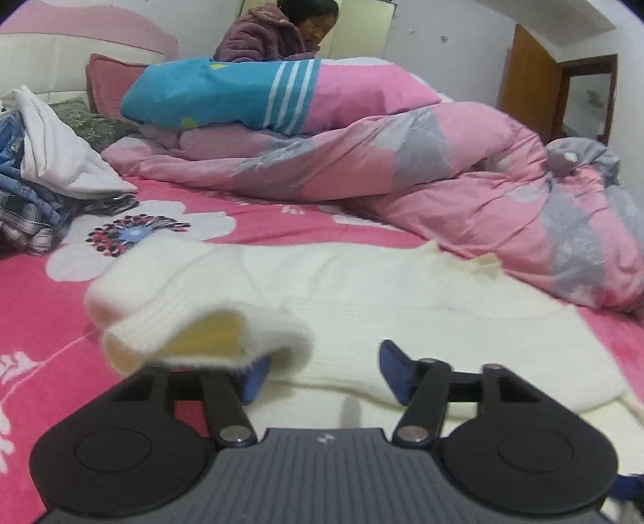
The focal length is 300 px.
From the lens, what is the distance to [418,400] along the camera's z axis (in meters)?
0.074

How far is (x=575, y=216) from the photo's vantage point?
44.3cm

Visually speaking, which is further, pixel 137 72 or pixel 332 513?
pixel 137 72

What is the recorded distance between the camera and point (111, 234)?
304 millimetres

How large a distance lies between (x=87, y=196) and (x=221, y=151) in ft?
0.869

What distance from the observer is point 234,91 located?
1.523 ft

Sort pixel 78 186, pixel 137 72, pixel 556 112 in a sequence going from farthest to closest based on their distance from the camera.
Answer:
pixel 556 112
pixel 137 72
pixel 78 186

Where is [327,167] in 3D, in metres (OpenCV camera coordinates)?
(0.005, -0.181, 0.491)

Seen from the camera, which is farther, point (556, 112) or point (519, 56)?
point (556, 112)

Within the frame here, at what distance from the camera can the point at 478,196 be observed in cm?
51.1

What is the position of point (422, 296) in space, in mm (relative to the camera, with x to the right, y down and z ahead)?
(105, 24, 308)

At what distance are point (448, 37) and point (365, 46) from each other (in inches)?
30.73

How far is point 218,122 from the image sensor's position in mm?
509

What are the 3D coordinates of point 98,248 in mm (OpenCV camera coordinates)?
(-262, -29, 272)

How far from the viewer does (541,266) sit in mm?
430

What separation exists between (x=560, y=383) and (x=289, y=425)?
0.835 feet

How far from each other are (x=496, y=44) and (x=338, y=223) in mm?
2545

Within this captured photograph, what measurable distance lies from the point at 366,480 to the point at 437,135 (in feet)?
1.968

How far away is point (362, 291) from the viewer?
290 mm

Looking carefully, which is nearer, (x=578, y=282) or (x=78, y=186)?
(x=78, y=186)

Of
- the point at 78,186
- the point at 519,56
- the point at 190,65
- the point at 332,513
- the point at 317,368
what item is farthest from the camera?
the point at 519,56

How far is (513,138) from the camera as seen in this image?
1.951ft

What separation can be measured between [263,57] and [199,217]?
662 mm
